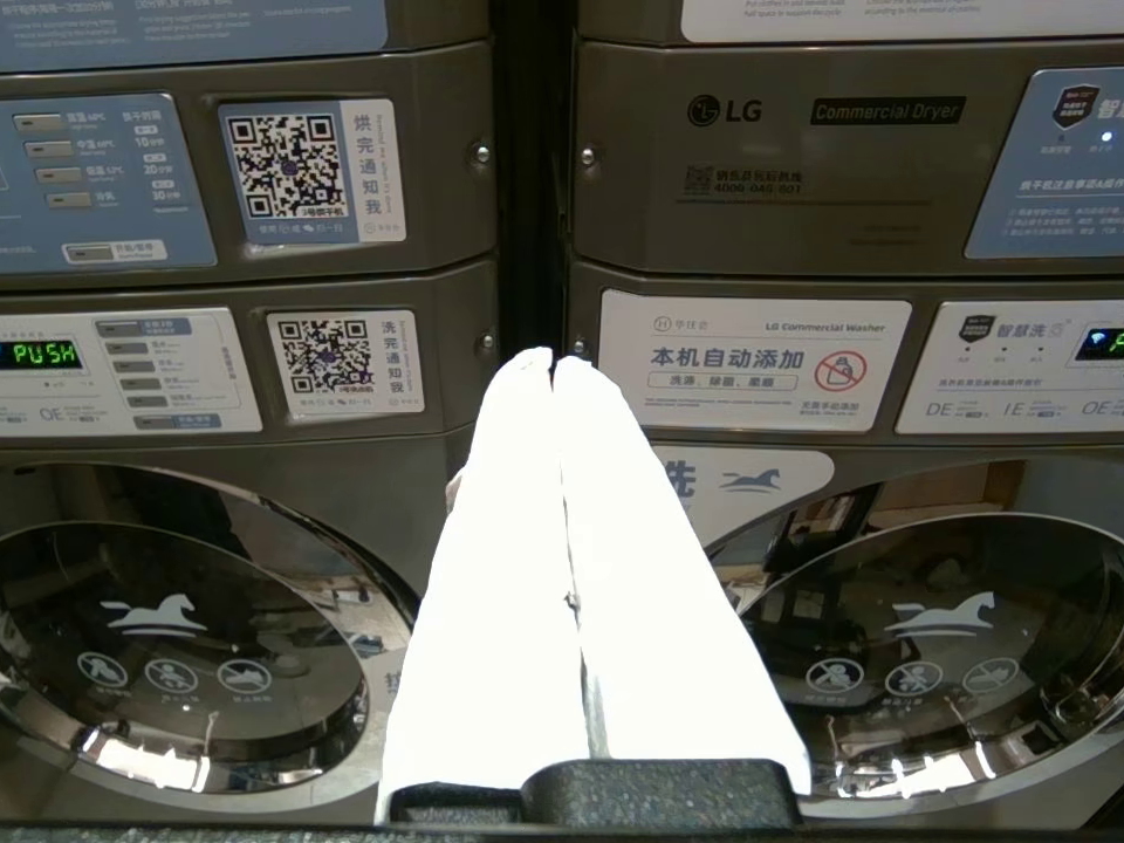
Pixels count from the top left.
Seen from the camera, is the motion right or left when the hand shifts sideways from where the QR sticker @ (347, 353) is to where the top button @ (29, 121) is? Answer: left
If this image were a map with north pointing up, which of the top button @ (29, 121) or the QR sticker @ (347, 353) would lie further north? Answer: the top button
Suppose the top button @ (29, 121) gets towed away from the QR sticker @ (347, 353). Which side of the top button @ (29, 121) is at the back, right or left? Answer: right
